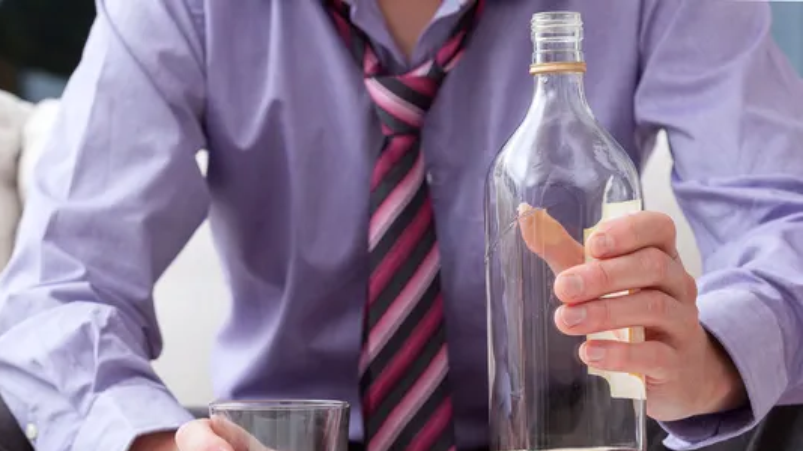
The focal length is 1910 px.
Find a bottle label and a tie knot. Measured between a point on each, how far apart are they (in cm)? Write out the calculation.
Bottle label: pixel (624, 334), depth ~ 94.2 cm
Tie knot: pixel (403, 99), depth ~ 130.2 cm
Gap across the image ~ 18.2 cm
Depth gap = 130.2 - 94.2 = 36.0 cm
Straight-line distance = sqrt(gap across the image**2 + depth gap**2) = sqrt(18.2**2 + 36.0**2) = 40.3 cm
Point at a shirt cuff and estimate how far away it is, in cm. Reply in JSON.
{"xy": [749, 361], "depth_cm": 108.4}
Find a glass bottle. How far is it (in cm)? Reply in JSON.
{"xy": [540, 364], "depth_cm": 93.9}
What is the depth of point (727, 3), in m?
1.377
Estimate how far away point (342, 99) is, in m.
1.384
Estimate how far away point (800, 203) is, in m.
1.249
